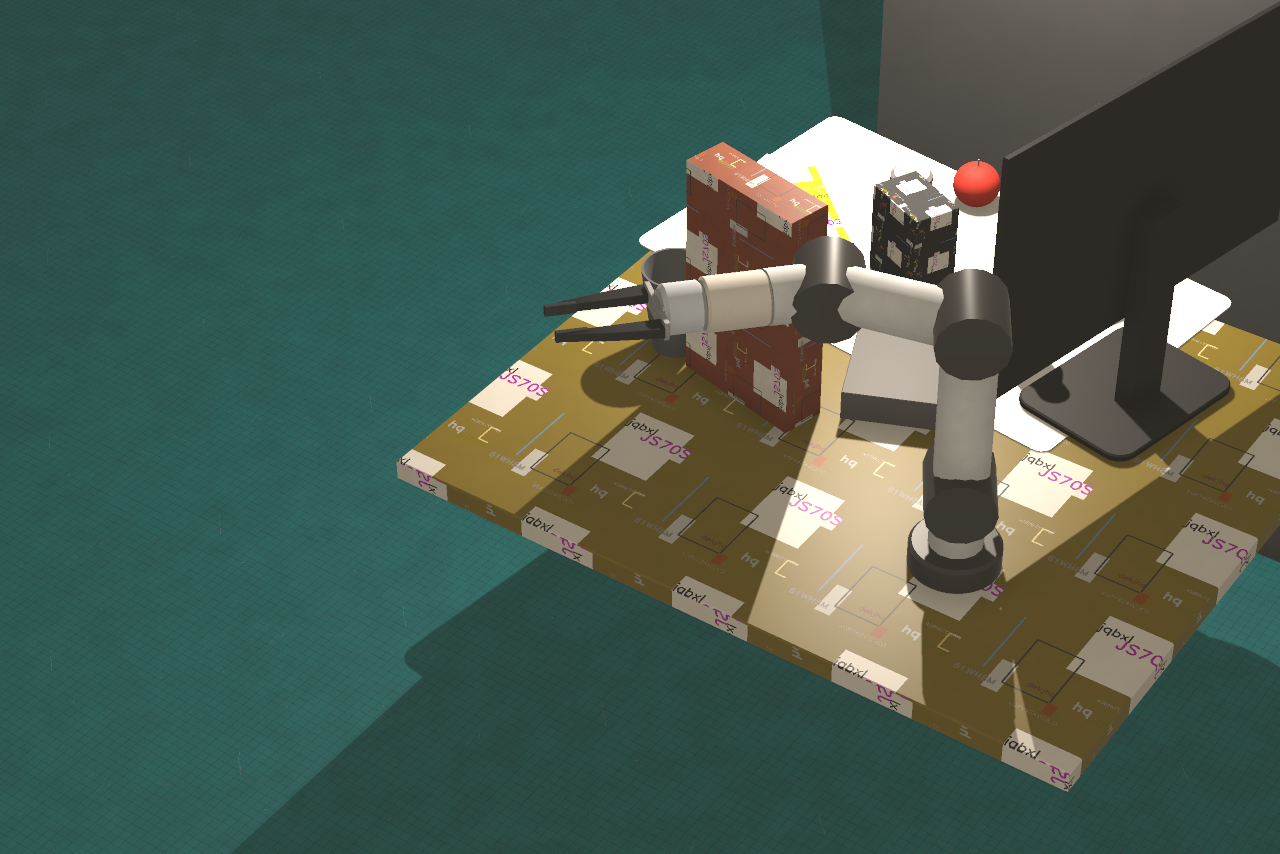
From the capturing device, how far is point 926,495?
296.7 centimetres

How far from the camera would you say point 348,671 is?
3827mm

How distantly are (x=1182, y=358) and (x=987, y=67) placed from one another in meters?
0.666

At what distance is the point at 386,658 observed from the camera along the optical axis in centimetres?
384.6

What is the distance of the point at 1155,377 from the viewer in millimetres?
3259

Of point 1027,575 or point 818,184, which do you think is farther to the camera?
point 818,184

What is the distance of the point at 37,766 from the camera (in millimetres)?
3690

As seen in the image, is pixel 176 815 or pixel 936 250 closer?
pixel 936 250

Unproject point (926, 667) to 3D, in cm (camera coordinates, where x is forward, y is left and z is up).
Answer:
(293.4, -30.6, -25.7)

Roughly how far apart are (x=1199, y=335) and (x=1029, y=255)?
19.24 inches

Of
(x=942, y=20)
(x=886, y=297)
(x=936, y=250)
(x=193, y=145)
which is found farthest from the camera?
(x=193, y=145)

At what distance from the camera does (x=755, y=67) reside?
5057mm

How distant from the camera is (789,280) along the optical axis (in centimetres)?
291.8

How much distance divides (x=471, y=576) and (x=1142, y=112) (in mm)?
1375

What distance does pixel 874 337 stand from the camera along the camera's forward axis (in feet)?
10.893

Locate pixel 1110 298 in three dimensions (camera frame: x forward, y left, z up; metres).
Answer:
(3.150, -0.540, 0.147)

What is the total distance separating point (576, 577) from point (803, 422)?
0.803 meters
